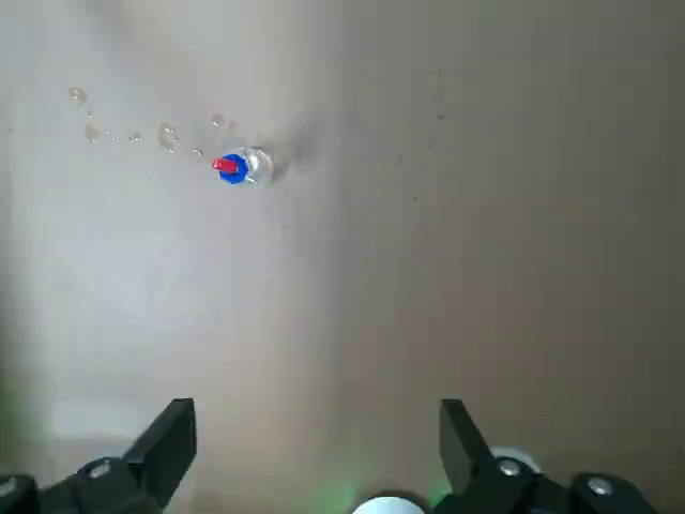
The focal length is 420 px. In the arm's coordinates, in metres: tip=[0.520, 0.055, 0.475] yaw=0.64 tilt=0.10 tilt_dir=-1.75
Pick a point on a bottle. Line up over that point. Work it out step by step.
Bottle: pixel (248, 165)
Spot straight below the gripper: (362, 237)
Error right in the picture ≈ -0.141 m
Error up in the picture ≈ 0.102 m
Picture right, in the arm's axes = (cos(yaw), sin(yaw)) = (cos(0.64), sin(0.64)) = (0.802, 0.597)
Picture up, in the arm's axes = (-sin(yaw), cos(yaw)) = (-0.597, 0.802)
Move = error right × picture right + error up × picture up = -0.141 × (0.802, 0.597) + 0.102 × (-0.597, 0.802) = (-0.174, -0.002) m
New position = tip + move = (0.520, 0.055) + (-0.174, -0.002) = (0.346, 0.053) m
Length of the move = √((-0.174)² + (-0.002)²) = 0.174 m
Lined up before moving (within 0.02 m)? 0.174 ≥ 0.02, so no
